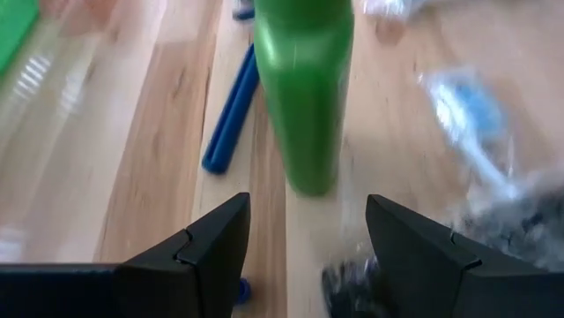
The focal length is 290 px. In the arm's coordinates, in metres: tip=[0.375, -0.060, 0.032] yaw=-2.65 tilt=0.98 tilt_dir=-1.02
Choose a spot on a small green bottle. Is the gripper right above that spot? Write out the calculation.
Small green bottle: at (303, 88)
Where the gripper would land: (310, 229)
Error right in the image ≈ 0.000 m
Error up in the image ≈ 0.006 m
Image right, in the arm's axes = (cos(yaw), sin(yaw)) = (cos(-2.65), sin(-2.65)) = (-0.882, -0.472)
Image up, in the arm's axes = (-sin(yaw), cos(yaw)) = (0.472, -0.882)
Move = error right × image right + error up × image up = 0.000 × (-0.882, -0.472) + 0.006 × (0.472, -0.882) = (0.003, -0.005) m
New position = tip + move = (0.375, -0.060) + (0.003, -0.005) = (0.378, -0.065) m
Length of the move = √(0.003² + (-0.005)²) = 0.006 m
Lined up (within 0.02 m)? 0.006 < 0.02, so yes
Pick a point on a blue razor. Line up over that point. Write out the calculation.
Blue razor: at (231, 111)
Where the gripper would land: (310, 229)
Error right in the image ≈ -0.039 m
Error up in the image ≈ 0.063 m
Image right, in the arm's axes = (cos(yaw), sin(yaw)) = (cos(-2.65), sin(-2.65)) = (-0.882, -0.472)
Image up, in the arm's axes = (-sin(yaw), cos(yaw)) = (0.472, -0.882)
Move = error right × image right + error up × image up = -0.039 × (-0.882, -0.472) + 0.063 × (0.472, -0.882) = (0.064, -0.037) m
New position = tip + move = (0.375, -0.060) + (0.064, -0.037) = (0.439, -0.097) m
Length of the move = √(0.064² + (-0.037)²) = 0.074 m
Already lined up (within 0.02 m)? 0.074 ≥ 0.02, so no
